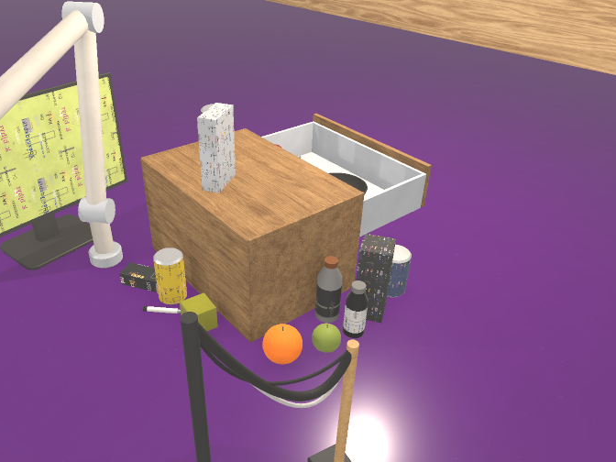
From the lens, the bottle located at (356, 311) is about 3.8 ft away.
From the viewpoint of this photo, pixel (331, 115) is 7.6 ft away.
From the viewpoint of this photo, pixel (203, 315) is 3.8 ft away.
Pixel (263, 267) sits 3.6 ft from the camera.
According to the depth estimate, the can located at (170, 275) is 4.0 ft from the camera.
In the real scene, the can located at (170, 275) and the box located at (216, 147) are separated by 1.0 ft, point to point.
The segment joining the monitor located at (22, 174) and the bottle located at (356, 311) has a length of 2.9 ft.
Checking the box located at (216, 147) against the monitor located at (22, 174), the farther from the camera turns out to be the monitor.
